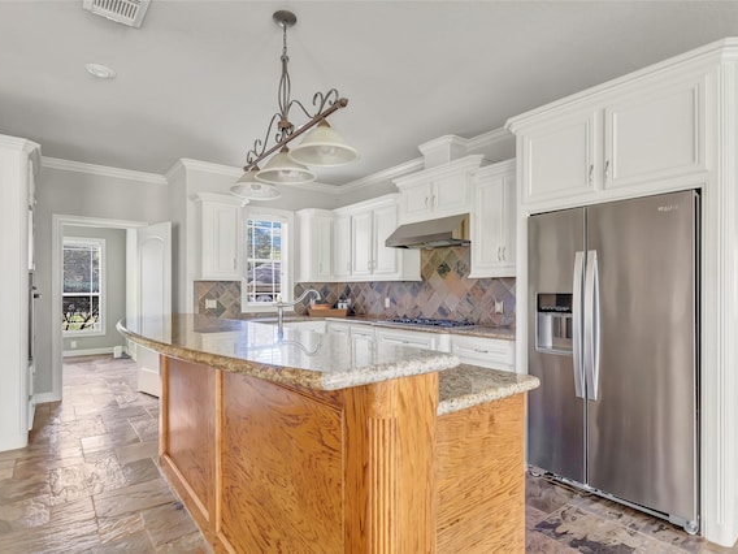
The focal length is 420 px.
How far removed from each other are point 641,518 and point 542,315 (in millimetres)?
1219

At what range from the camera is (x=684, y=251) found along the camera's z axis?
7.28 feet

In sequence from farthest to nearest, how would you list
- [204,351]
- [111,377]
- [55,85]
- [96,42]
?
[111,377]
[55,85]
[96,42]
[204,351]

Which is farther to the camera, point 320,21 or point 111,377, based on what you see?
point 111,377

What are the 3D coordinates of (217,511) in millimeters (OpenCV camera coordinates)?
(-689, 1065, 1895)

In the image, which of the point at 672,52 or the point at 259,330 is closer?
the point at 259,330

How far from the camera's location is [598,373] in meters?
2.50

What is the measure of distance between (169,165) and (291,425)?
15.1 ft

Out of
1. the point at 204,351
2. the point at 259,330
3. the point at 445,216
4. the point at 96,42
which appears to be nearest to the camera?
the point at 204,351

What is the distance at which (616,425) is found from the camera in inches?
95.7

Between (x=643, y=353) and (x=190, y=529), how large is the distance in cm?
259

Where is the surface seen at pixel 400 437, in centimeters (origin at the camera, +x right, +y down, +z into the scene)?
(8, 39, 102)

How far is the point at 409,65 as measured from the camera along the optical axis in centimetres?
280

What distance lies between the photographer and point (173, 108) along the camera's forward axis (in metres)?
3.42

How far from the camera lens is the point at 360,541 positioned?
105cm

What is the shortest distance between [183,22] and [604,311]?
9.46 ft

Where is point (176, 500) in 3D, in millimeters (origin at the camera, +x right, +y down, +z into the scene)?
(-1156, 1332, 2487)

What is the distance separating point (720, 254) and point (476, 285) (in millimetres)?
2183

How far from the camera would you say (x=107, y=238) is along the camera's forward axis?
25.3 ft

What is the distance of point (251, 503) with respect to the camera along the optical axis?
5.32 ft

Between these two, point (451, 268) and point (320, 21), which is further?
point (451, 268)

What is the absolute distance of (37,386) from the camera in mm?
4471

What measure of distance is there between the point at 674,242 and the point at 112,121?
4.27m
